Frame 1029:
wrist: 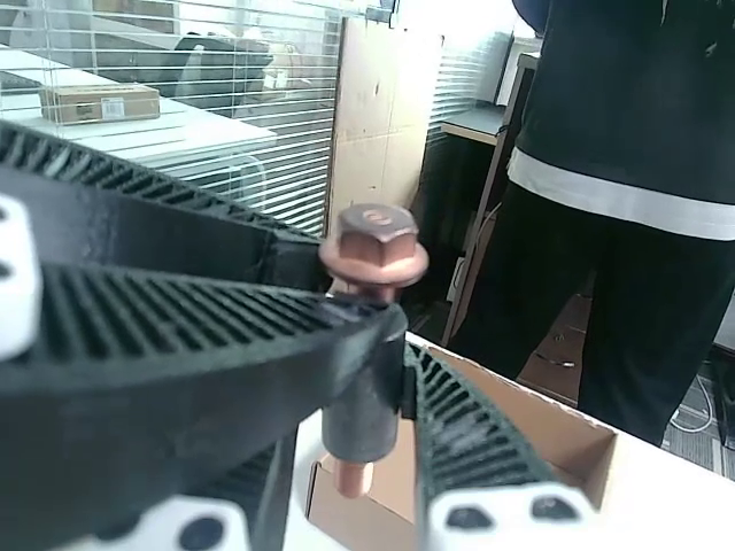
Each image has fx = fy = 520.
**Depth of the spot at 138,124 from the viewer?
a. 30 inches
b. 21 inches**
a

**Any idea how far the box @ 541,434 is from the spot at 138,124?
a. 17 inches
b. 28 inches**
b

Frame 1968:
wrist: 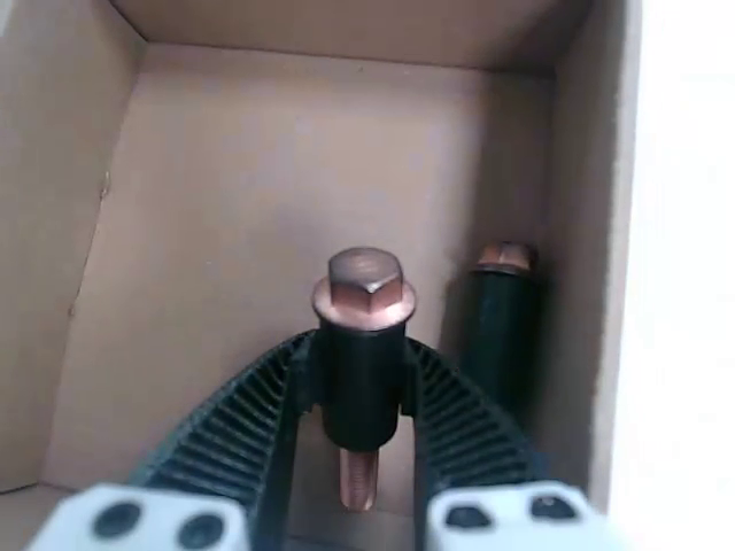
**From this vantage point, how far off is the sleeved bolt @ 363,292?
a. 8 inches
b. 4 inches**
b

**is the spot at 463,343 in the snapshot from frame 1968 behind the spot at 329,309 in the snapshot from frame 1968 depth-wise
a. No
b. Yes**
b

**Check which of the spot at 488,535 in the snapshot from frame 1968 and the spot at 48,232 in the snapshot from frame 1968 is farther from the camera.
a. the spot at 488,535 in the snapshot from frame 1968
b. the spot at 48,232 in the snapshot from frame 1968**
b

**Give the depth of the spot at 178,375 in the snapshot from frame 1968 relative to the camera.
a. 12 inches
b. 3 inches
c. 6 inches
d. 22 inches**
c

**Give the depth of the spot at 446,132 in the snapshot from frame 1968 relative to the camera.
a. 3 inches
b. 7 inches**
b

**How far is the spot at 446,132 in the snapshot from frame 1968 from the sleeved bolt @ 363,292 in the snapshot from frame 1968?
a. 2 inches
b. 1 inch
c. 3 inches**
c

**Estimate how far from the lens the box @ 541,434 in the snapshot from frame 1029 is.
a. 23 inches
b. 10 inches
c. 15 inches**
c

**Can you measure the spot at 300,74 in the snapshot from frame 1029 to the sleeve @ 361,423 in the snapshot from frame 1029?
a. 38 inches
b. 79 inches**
a

